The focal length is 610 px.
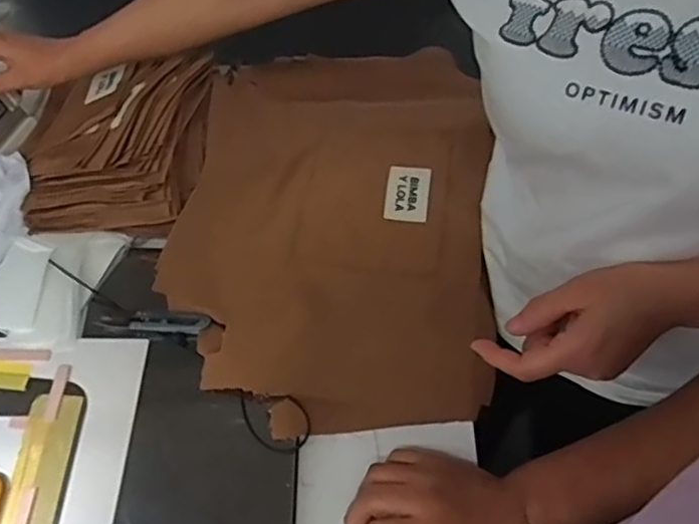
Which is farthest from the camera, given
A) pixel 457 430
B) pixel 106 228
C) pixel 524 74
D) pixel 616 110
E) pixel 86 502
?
pixel 106 228

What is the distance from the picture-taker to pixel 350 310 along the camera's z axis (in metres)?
0.56

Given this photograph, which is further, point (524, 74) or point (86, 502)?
point (86, 502)

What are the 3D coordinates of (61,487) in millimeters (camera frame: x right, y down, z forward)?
(-225, 176, 475)

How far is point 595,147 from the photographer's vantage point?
368 mm

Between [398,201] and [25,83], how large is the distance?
395mm

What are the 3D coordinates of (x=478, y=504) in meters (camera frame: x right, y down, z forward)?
(0.094, 0.177, 0.450)

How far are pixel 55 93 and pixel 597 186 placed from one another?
0.60 meters

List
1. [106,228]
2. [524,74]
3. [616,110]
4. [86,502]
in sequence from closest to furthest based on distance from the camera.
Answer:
[616,110]
[524,74]
[86,502]
[106,228]

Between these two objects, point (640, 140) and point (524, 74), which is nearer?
point (640, 140)

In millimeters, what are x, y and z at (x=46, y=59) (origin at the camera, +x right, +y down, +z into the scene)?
(-300, -200, 595)

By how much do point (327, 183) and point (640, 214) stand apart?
0.31 m

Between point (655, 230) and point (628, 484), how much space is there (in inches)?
7.13

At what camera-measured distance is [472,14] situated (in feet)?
1.29

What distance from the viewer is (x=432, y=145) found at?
0.62 m

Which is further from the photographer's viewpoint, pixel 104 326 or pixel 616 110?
pixel 104 326

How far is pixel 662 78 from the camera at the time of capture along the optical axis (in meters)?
0.32

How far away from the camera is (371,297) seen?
0.56 metres

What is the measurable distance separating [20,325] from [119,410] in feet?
0.42

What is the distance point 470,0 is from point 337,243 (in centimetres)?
25.7

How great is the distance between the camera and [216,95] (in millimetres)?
654

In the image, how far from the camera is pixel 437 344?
1.822ft

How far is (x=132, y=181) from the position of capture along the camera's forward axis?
1.841 feet
